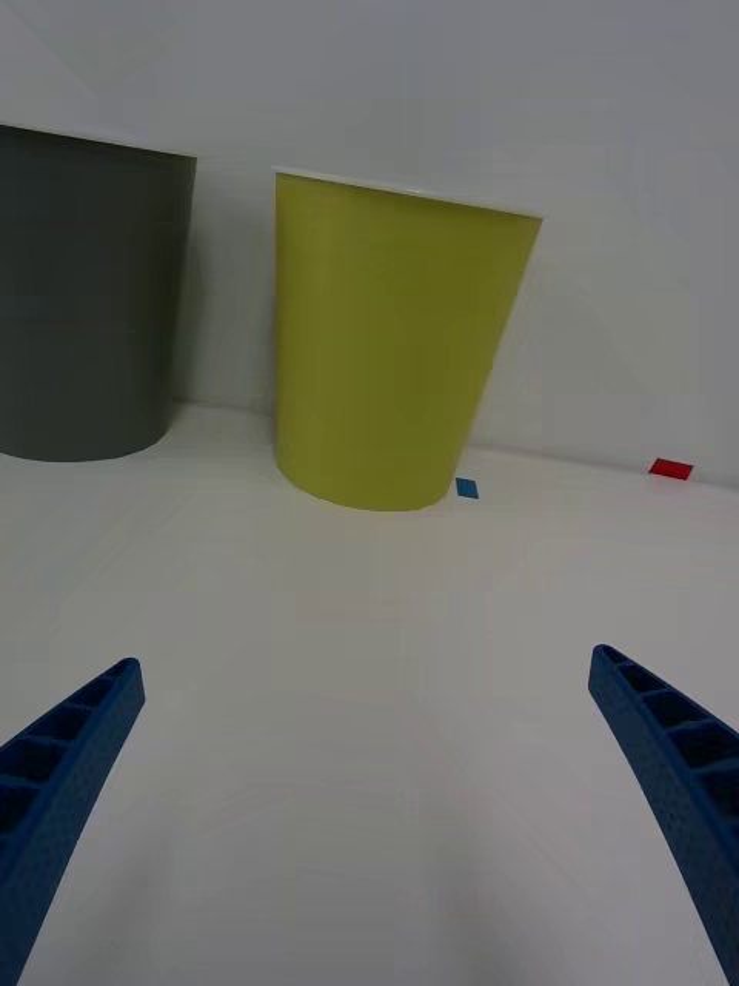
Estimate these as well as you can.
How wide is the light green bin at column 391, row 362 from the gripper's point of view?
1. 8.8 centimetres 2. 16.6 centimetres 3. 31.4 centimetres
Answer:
2
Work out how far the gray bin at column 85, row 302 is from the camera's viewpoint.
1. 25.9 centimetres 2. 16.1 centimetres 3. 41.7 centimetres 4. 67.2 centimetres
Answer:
3
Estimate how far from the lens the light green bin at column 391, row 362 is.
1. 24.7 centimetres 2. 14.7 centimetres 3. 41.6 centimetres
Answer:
3
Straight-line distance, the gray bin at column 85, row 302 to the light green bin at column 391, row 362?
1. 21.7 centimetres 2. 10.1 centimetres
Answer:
1
